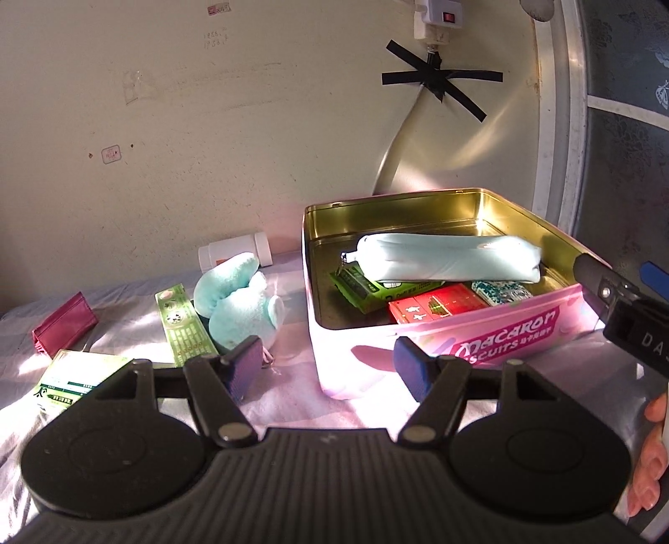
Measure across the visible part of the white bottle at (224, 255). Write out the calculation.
Physical size ≈ 10.3 cm
Endpoints: (199, 261), (269, 247)
Size in the image = √((269 − 199)² + (261 − 247)²) = 71 px
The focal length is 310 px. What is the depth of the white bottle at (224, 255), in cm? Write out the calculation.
Distance = focal length × physical size ÷ size in the image = 310 × 10.3 ÷ 71 = 45.0 cm
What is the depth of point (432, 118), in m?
0.428
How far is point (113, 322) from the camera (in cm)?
35.5
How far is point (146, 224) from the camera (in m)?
0.425
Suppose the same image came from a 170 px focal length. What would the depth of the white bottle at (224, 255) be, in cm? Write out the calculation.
Distance = focal length × physical size ÷ size in the image = 170 × 10.3 ÷ 71 = 24.7 cm
